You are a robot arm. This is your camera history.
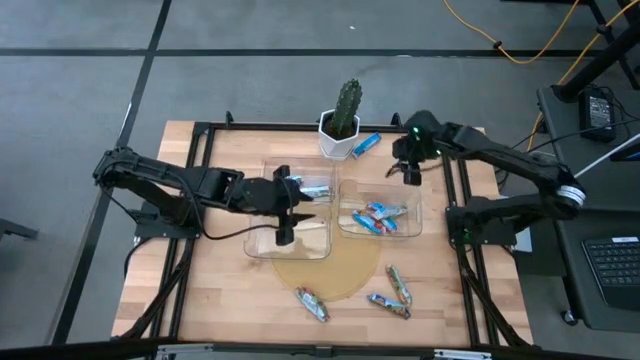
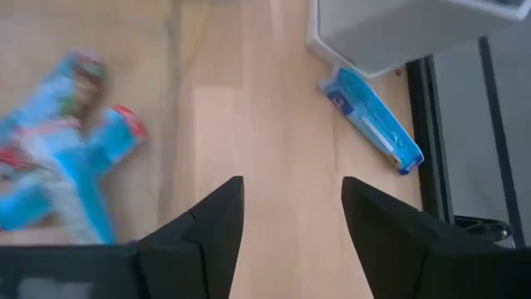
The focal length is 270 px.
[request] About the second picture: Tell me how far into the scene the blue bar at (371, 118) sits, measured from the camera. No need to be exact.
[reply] 27 cm
